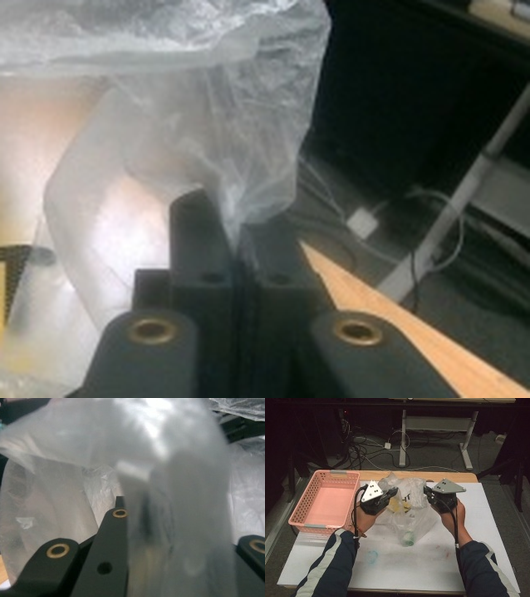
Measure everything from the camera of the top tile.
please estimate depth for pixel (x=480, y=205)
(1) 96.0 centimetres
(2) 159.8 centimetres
2
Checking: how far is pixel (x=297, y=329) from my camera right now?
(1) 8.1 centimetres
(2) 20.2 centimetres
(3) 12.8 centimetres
1
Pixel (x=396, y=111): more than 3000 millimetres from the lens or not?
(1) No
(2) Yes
1
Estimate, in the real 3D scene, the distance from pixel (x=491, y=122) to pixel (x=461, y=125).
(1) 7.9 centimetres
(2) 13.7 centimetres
1
